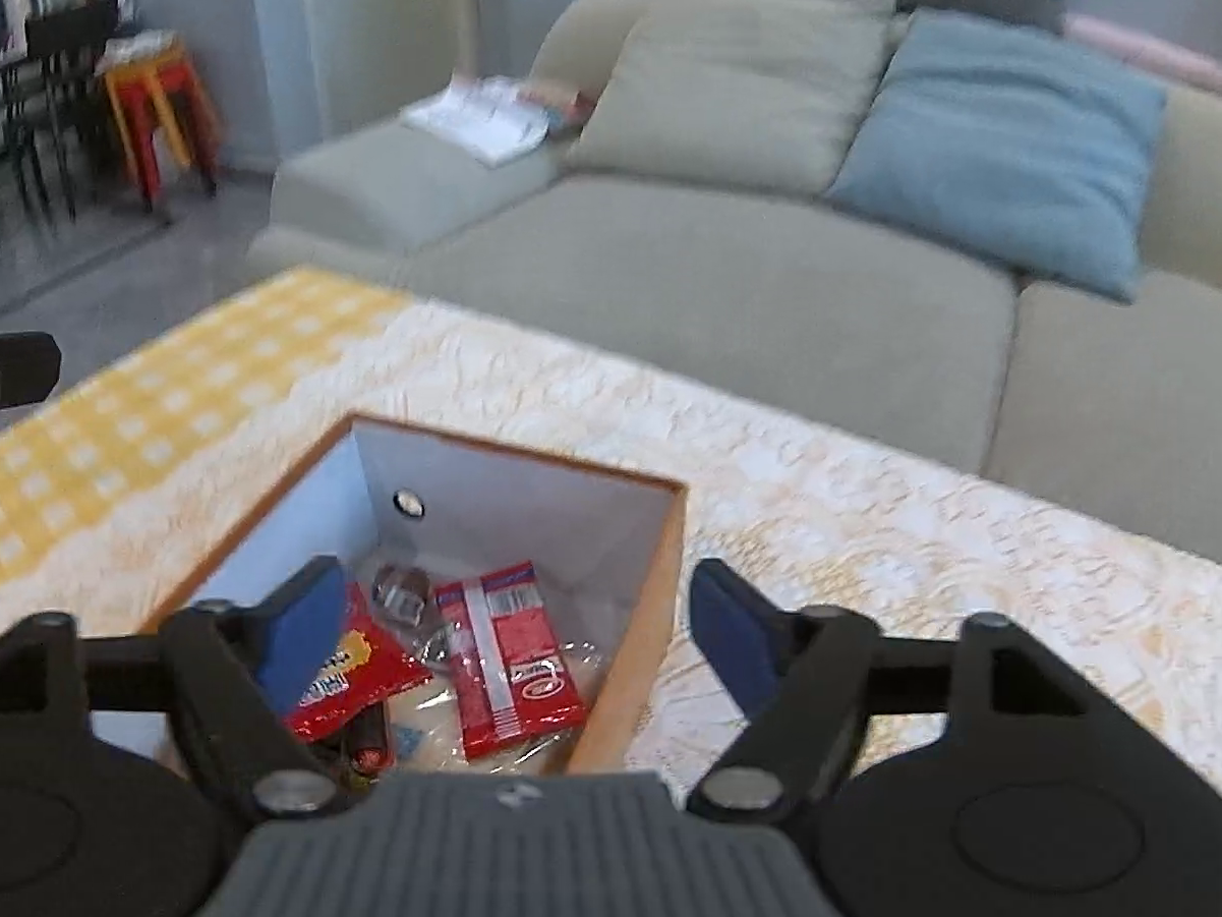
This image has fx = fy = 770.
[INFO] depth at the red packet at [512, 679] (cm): 35.8
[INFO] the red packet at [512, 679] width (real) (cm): 5.6
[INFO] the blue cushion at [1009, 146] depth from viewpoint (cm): 78.3
